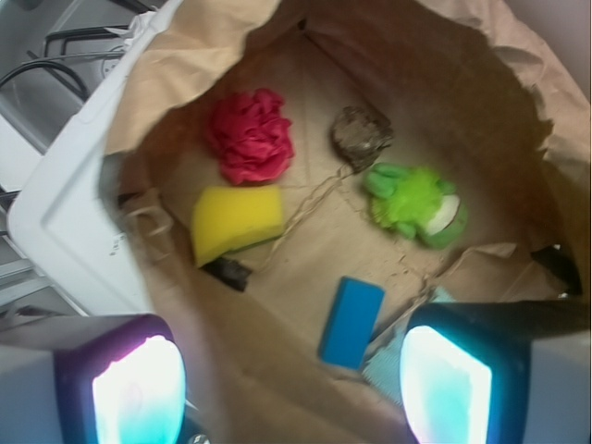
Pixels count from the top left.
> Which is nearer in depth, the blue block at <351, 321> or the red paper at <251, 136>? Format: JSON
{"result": "red paper"}
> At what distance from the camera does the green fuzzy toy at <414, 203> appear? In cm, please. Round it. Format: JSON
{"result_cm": 18}
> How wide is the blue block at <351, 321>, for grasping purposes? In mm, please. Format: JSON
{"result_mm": 32}
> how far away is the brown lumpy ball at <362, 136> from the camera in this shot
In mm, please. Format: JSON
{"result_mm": 183}
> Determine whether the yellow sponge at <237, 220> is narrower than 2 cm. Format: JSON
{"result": false}
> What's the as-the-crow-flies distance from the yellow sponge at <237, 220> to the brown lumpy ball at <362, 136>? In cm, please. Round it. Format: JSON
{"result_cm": 9}
